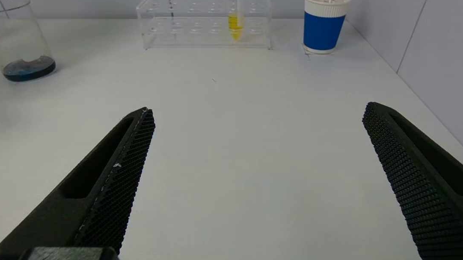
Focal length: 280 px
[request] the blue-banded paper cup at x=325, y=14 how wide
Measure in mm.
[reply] 63 millimeters
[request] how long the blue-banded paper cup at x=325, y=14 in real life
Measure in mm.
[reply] 89 millimeters
